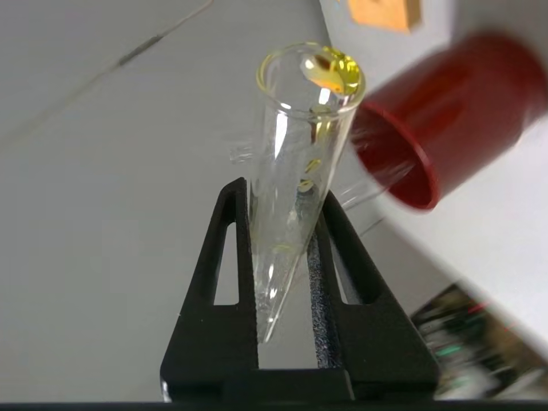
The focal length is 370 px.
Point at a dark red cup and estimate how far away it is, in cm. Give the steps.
Location: (450, 113)
Opposite edges: (414, 65), (489, 162)
Apparent size = √((489 − 414)² + (162 − 65)²) = 123 px
Actual size ≈ 7.2 cm
Depth = focal length × actual size / apparent size = 370 × 7.2 / 123 = 21.7 cm
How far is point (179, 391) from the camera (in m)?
0.068
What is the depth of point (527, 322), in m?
0.380
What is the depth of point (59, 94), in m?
0.325
